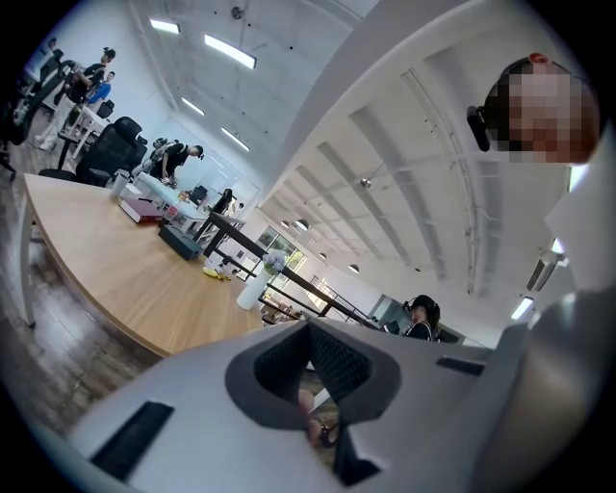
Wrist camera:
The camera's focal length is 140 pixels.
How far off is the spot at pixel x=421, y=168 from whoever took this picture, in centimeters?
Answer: 206.5 centimeters
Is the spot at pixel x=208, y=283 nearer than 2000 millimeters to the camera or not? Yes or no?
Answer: yes
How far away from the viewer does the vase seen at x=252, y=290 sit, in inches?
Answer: 29.3 inches
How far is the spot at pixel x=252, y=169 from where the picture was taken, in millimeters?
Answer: 5160 millimeters
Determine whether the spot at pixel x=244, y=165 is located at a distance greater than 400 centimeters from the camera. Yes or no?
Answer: yes
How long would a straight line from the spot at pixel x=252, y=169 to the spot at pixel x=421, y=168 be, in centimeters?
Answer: 548.4 centimeters
